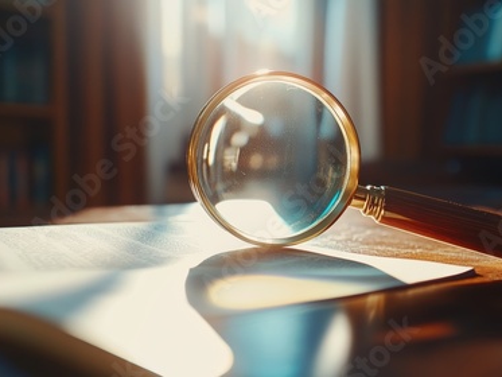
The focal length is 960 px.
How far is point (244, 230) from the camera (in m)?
0.476
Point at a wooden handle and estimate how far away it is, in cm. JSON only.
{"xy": [477, 229], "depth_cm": 44.7}
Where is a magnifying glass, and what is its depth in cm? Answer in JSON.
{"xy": [314, 177], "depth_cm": 47.4}
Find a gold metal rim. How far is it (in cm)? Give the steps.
Position in the image: (337, 116)
Edge pixels: (191, 133), (358, 173)
Span in pixels = √((358 − 191)² + (173 − 133)²) = 172 px
Actual span ≈ 8.4 cm
Distance from the camera = focal length × actual span ÷ span in pixels = 960 × 8.4 ÷ 172 = 46.9 cm
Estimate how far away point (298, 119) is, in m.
0.481
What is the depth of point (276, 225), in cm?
47.1
